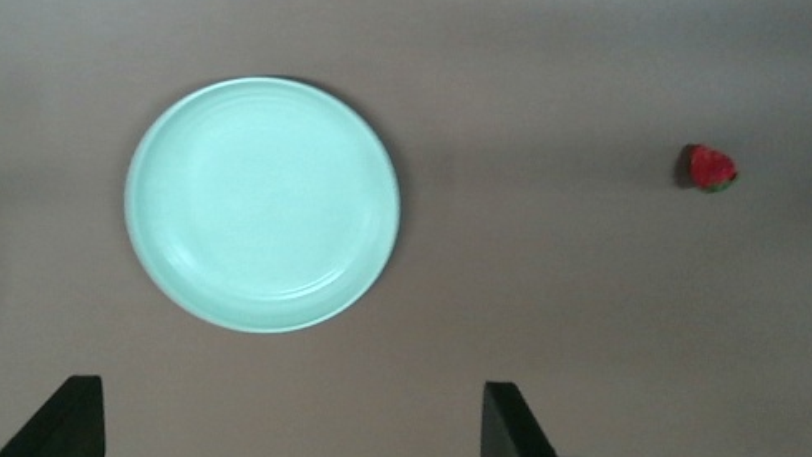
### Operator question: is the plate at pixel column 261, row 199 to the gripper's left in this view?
Yes.

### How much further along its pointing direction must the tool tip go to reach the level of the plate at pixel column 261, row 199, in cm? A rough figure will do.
About 33cm.

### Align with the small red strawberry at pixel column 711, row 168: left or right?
Right.

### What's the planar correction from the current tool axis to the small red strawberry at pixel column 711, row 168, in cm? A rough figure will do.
Right: 29cm and up: 4cm.

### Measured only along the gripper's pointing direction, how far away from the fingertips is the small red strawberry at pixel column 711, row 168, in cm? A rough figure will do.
About 32cm.

